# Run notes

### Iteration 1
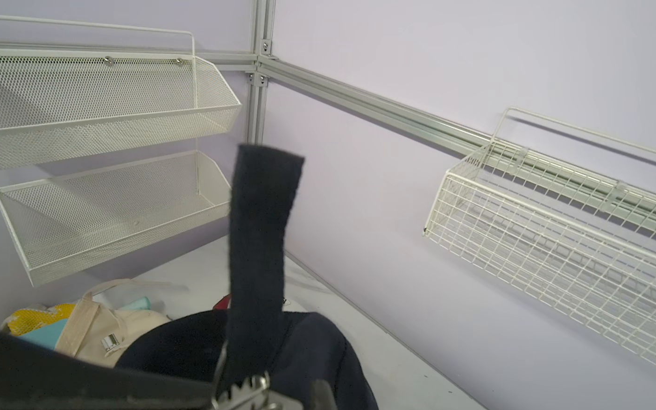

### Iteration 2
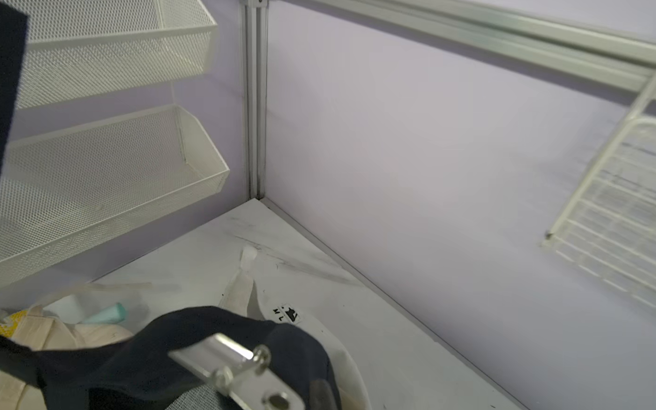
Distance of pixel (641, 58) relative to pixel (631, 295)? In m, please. 0.210 m.
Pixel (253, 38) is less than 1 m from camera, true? Yep.
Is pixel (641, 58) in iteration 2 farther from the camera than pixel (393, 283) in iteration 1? Nope.
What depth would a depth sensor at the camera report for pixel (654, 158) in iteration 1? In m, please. 0.368 m.
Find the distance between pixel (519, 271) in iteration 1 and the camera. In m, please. 0.485 m.
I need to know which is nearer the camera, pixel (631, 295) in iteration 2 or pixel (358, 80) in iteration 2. Pixel (631, 295) in iteration 2.
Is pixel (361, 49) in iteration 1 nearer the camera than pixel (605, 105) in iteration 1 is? Nope.
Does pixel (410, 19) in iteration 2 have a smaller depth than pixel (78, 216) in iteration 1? Yep.
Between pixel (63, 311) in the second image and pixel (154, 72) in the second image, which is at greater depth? Pixel (63, 311) in the second image.
